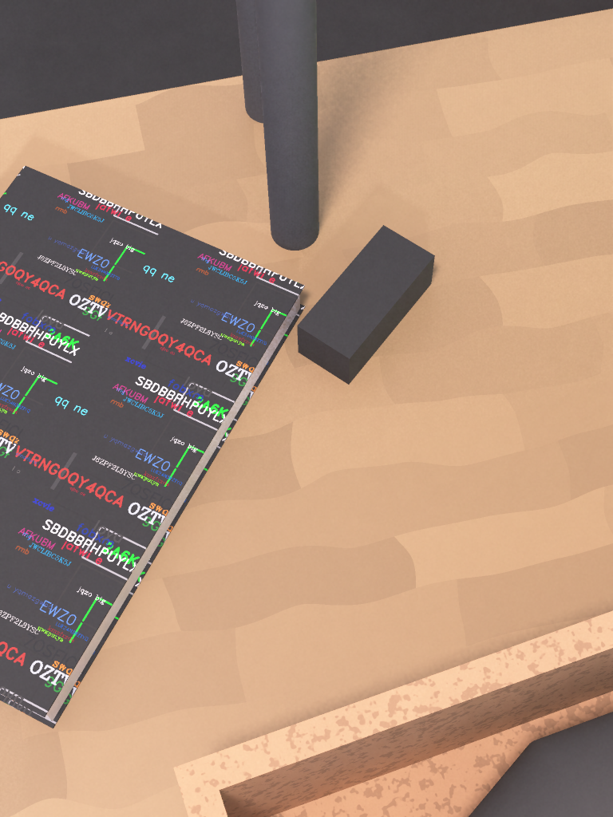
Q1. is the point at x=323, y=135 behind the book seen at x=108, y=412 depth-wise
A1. Yep

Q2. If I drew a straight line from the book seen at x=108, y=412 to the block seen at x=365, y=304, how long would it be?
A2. 4.5 inches

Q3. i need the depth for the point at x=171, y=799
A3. 19.4 inches

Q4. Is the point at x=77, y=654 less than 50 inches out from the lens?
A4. Yep

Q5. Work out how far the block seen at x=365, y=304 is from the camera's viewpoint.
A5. 22.0 inches

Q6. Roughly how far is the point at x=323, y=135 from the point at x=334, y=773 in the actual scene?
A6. 12.0 inches

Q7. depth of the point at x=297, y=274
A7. 23.4 inches

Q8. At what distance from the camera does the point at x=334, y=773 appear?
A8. 18.0 inches

